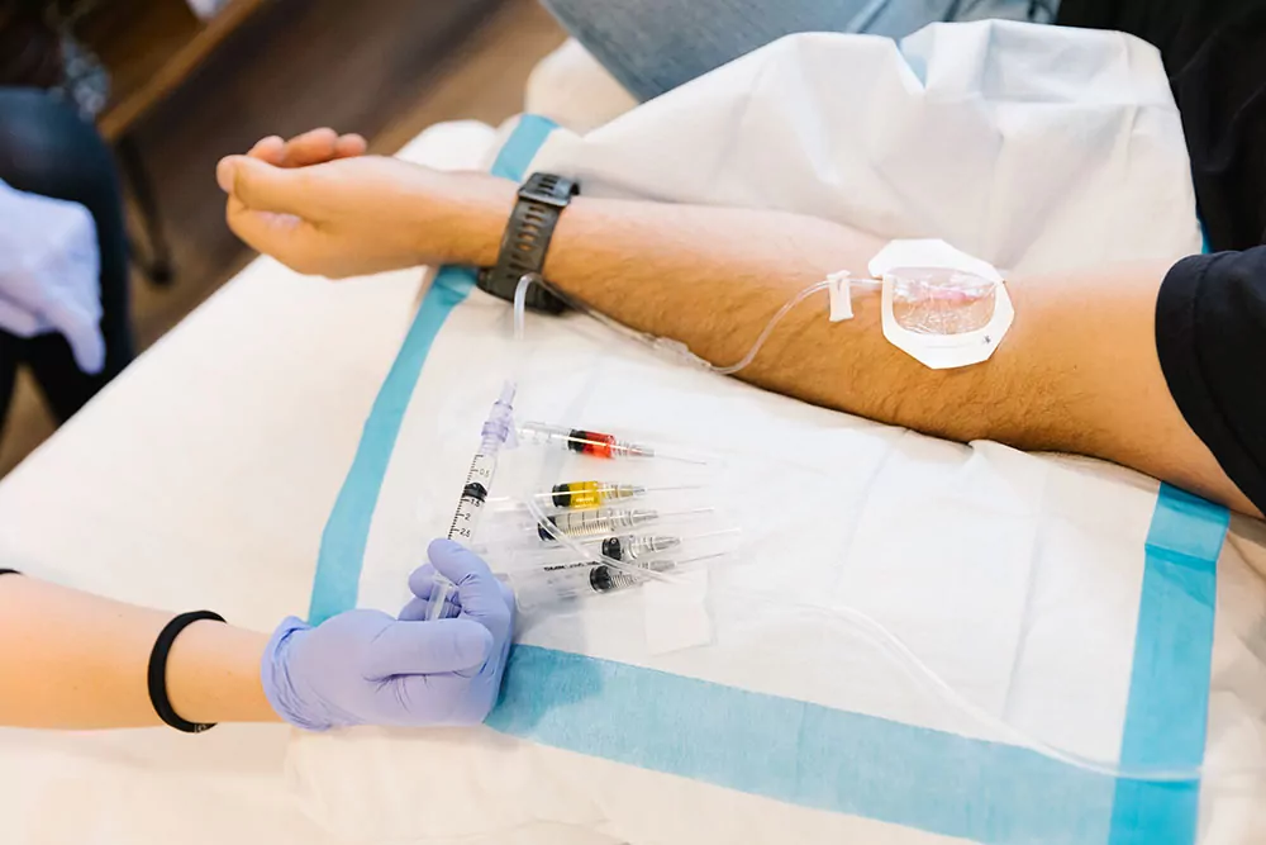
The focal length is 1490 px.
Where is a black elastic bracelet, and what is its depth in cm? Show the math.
Position in the image: (162, 670)
Endpoints: (167, 724), (181, 613)
Span in the image = √((181 − 167)² + (724 − 613)²) = 112 px
Actual span ≈ 5.9 cm
Depth = focal length × actual span / span in the image = 1490 × 5.9 / 112 = 78.5 cm
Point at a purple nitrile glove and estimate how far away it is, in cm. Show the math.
Position in the image: (396, 659)
Endpoints: (267, 694), (513, 623)
Span in the image = √((513 − 267)² + (694 − 623)²) = 256 px
Actual span ≈ 12.5 cm
Depth = focal length × actual span / span in the image = 1490 × 12.5 / 256 = 72.8 cm
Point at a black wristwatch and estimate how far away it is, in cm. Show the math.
Position in the image: (529, 241)
Endpoints: (512, 300), (550, 174)
Span in the image = √((550 − 512)² + (300 − 174)²) = 132 px
Actual span ≈ 7.7 cm
Depth = focal length × actual span / span in the image = 1490 × 7.7 / 132 = 86.9 cm
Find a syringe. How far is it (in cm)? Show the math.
Position in the image: (475, 488)
Endpoints: (432, 617), (510, 381)
Span in the image = √((510 − 432)² + (617 − 381)²) = 249 px
Actual span ≈ 13.0 cm
Depth = focal length × actual span / span in the image = 1490 × 13.0 / 249 = 77.8 cm
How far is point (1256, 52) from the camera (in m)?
0.81
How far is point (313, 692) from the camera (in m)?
0.74
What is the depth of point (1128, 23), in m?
0.88
